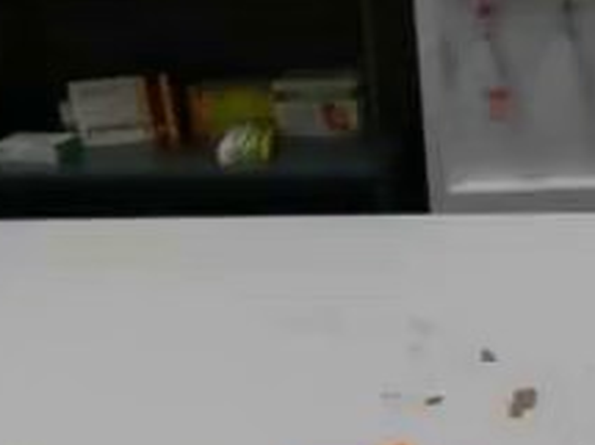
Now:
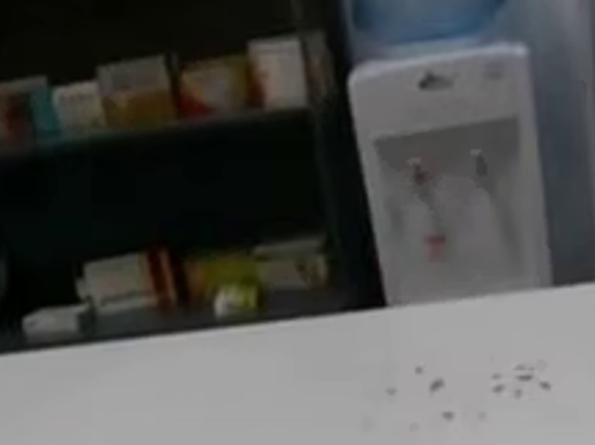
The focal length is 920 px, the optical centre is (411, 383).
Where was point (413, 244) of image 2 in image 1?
[468, 99]
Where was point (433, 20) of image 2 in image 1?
out of view
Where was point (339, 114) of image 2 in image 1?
out of view
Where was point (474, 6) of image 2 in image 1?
out of view
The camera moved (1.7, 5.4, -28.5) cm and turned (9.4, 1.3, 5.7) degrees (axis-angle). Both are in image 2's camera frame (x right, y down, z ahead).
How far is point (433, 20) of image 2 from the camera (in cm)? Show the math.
Match in image 1: out of view, so can't triangulate
Estimated depth ≈ 150.8 cm
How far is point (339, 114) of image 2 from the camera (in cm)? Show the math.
Match in image 1: out of view, so can't triangulate
Estimated depth ≈ 179.3 cm
